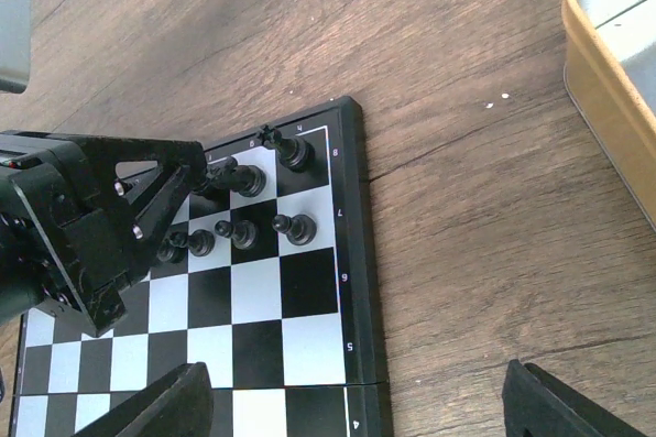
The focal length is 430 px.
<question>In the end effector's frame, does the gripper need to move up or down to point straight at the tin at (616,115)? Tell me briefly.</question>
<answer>Go up.</answer>
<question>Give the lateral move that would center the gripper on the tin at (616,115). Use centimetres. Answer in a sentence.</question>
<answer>For the fingers to line up with the tin at (616,115), the hand should shift 8.7 centimetres right.</answer>
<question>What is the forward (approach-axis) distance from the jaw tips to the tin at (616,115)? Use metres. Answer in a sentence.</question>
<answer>The gripper's remaining advance to be level with the tin at (616,115) is 0.077 metres.</answer>
